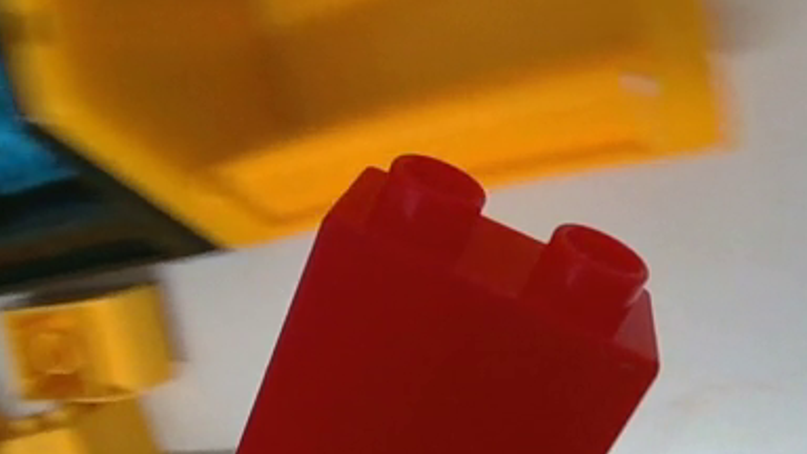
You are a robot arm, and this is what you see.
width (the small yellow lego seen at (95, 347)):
1.2 in.
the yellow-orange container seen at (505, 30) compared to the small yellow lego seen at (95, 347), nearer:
The yellow-orange container.
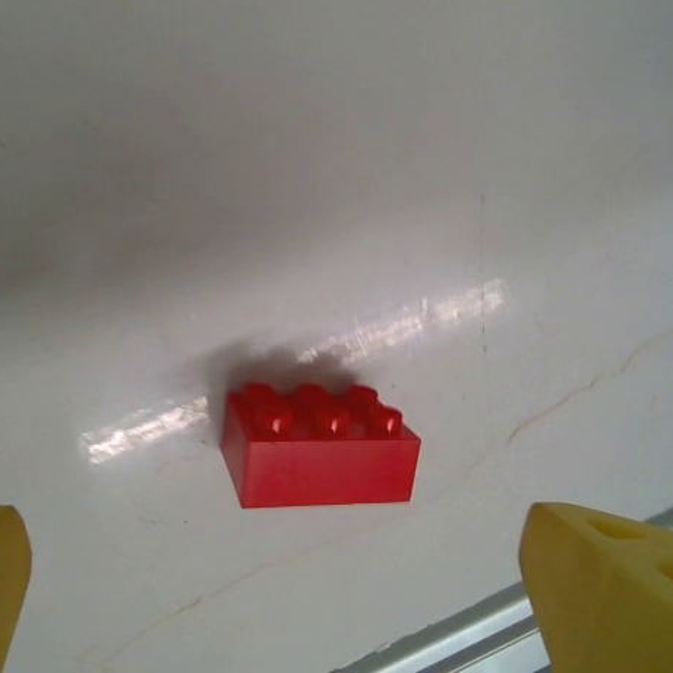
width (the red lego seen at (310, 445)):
1.3 in.
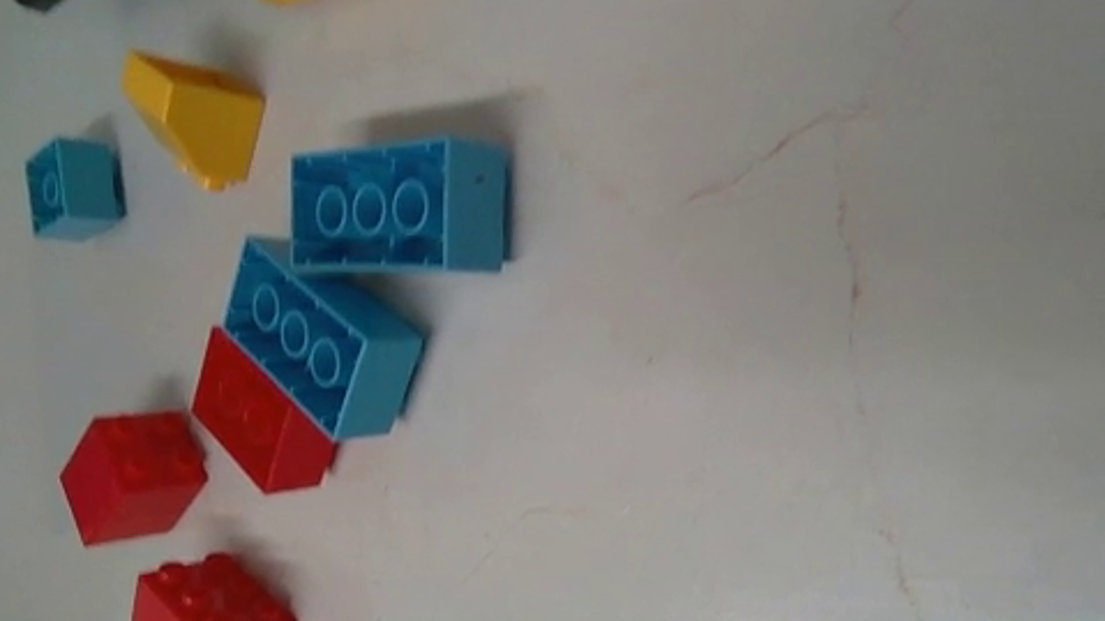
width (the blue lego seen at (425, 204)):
1.2 in.
